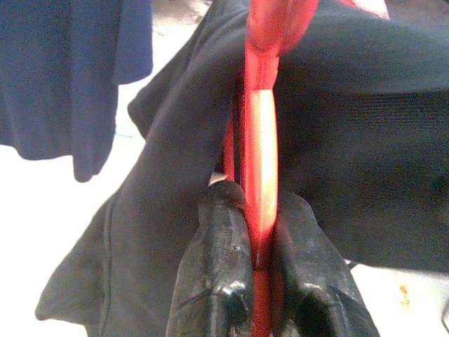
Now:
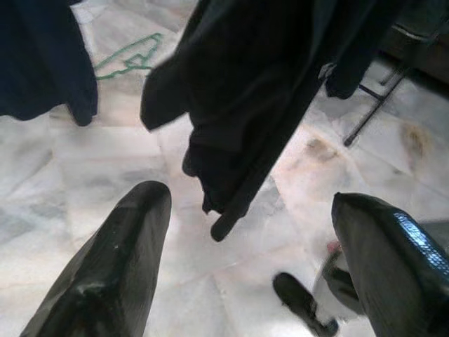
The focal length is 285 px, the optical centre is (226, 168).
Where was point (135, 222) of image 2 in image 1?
on the gripper
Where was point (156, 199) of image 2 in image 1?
on the gripper
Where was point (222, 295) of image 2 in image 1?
out of view
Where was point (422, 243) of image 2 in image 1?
on the gripper
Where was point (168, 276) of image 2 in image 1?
out of view
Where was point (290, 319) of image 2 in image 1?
out of view
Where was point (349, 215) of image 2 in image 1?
on the gripper
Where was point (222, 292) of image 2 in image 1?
out of view
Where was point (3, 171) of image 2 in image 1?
out of view
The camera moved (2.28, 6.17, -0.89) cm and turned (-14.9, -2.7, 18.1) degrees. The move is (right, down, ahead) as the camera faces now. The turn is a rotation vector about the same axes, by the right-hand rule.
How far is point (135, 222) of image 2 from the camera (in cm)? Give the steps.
In image 1: it moves with the camera, so can't triangulate
Depth by eye ~ 6.8 cm
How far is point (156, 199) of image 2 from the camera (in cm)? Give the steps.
In image 1: it moves with the camera, so can't triangulate
Depth by eye ~ 8.3 cm
